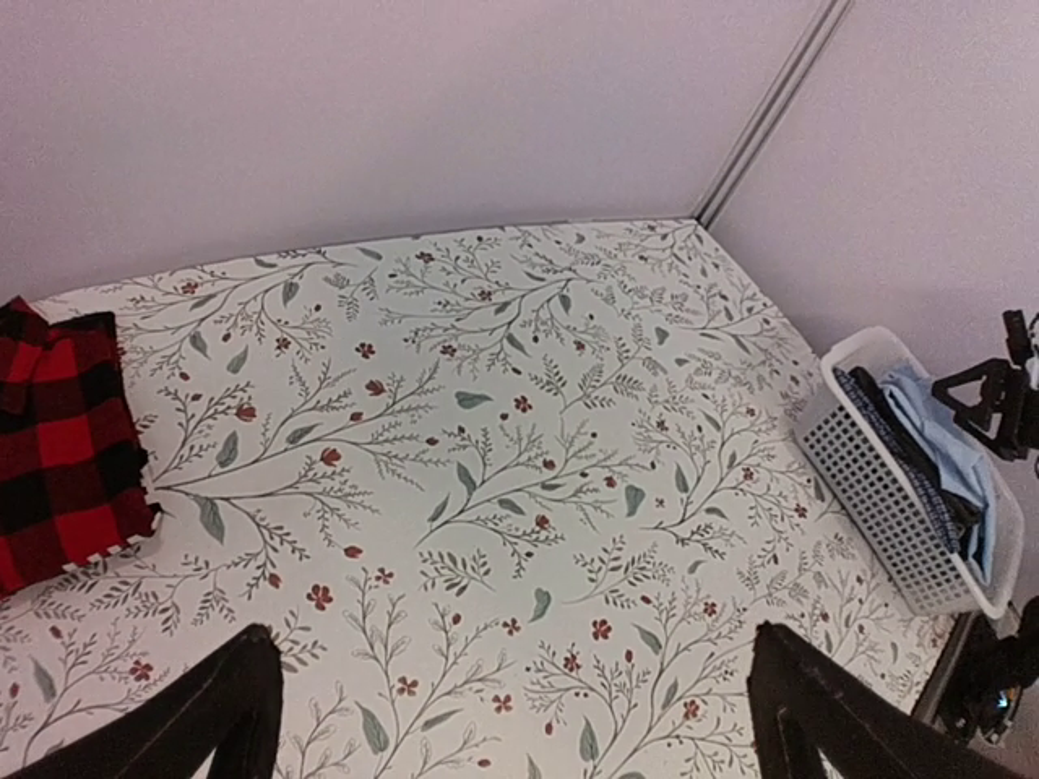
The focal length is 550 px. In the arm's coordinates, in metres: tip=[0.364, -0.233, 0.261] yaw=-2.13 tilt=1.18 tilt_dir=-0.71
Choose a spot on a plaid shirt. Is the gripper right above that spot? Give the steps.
Plaid shirt: pixel (73, 503)
Spot straight below the gripper: (370, 731)
Gap right in the image ~ -0.207 m
Gap up in the image ~ 0.089 m
Image right, in the arm's axes = (cos(yaw), sin(yaw)) = (cos(-2.13), sin(-2.13)) = (-0.531, -0.848)
Image up, in the arm's axes = (-sin(yaw), cos(yaw)) = (0.848, -0.531)
Move = gap right * image right + gap up * image up = -0.207 * (-0.531, -0.848) + 0.089 * (0.848, -0.531) = (0.185, 0.128) m
Target = tip + move = (0.364, -0.233) + (0.185, 0.128) = (0.549, -0.105) m
Length of the move = sqrt(0.185**2 + 0.128**2) = 0.225 m
Lined up (within 0.02 m)? 0.225 >= 0.02, so no
